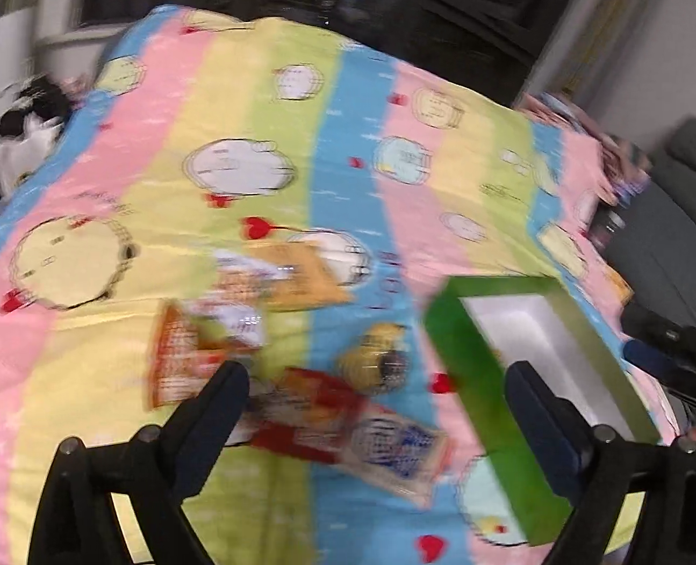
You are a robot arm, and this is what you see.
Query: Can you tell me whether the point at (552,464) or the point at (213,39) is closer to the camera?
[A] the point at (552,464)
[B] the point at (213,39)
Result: [A]
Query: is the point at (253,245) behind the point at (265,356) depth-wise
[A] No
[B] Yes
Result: [B]
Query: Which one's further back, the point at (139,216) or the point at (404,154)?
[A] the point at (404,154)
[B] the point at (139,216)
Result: [A]
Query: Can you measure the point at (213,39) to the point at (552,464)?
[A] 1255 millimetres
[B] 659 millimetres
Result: [B]
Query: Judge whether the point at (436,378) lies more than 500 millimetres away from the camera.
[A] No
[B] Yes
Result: [A]
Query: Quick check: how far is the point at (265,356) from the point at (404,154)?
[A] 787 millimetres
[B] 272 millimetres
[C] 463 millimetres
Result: [C]
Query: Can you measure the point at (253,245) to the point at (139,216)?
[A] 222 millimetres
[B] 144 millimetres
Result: [B]
